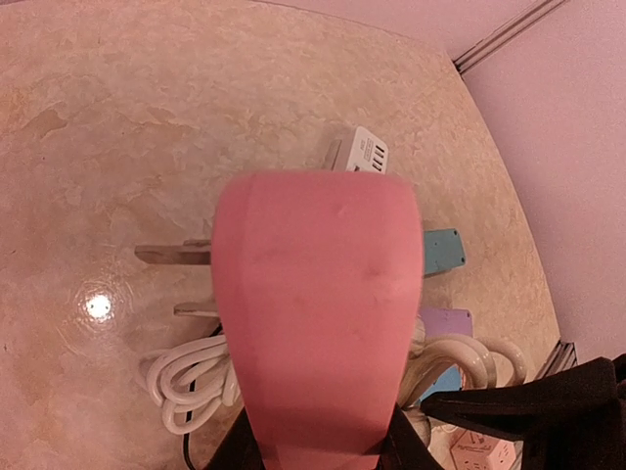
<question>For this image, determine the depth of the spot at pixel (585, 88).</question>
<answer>0.527 metres</answer>
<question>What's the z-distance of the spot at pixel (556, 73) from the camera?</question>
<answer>0.574 metres</answer>
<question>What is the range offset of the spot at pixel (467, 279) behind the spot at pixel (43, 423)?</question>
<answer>0.290 metres</answer>
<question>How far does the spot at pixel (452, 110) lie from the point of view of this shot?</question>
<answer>0.600 metres</answer>
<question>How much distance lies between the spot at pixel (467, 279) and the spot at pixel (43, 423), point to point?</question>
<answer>0.511 metres</answer>
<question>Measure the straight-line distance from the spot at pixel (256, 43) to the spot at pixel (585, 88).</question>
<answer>0.667 metres</answer>
